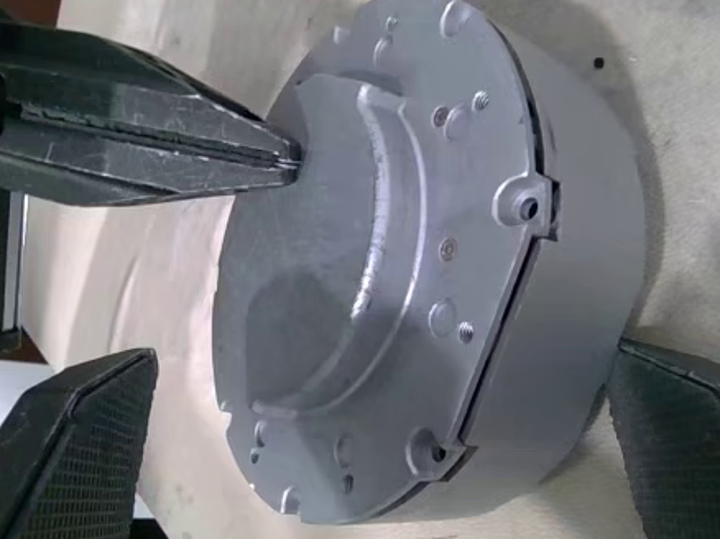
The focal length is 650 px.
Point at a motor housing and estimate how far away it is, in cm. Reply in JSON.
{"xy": [572, 291], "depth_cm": 8.6}
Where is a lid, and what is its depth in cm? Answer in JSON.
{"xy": [377, 258], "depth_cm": 9.9}
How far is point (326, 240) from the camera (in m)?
0.112
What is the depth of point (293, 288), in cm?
12.0
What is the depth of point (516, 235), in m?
0.080
